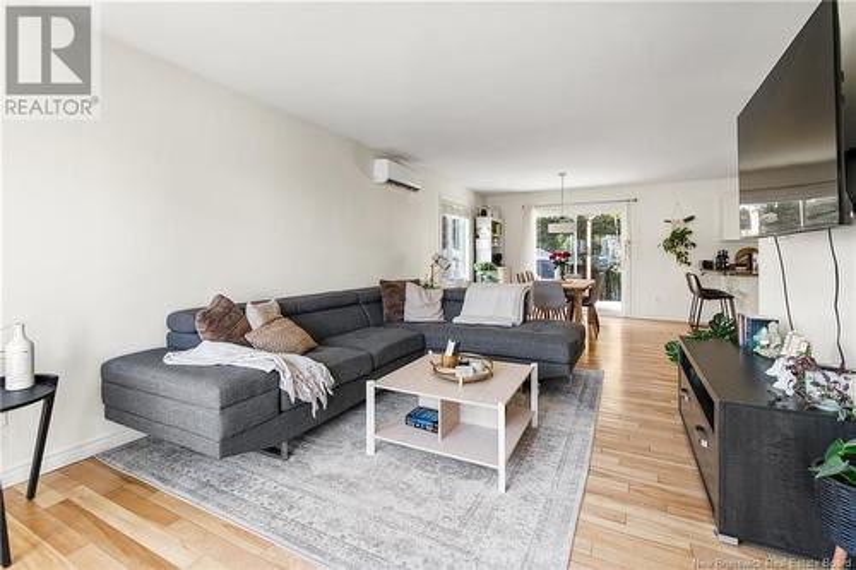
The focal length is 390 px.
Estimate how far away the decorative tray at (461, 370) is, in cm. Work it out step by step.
Endpoints: (431, 368), (493, 369)
Physical size: about 35.2 cm
Apparent size = sqrt((493 - 431)^2 + (369 - 368)^2) = 62 px
Depth = focal length * physical size / apparent size = 390 * 35.2 / 62 = 221.4 cm
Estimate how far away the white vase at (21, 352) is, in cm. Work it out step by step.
Endpoints: (19, 321), (19, 390)
Physical size: about 29.6 cm
Apparent size = 390 - 321 = 69 px
Depth = focal length * physical size / apparent size = 390 * 29.6 / 69 = 167.3 cm
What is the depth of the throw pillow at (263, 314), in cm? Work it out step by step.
Endpoints: (246, 319), (279, 304)
Physical size: about 24.1 cm
Apparent size = sqrt((279 - 246)^2 + (319 - 304)^2) = 36 px
Depth = focal length * physical size / apparent size = 390 * 24.1 / 36 = 261.1 cm
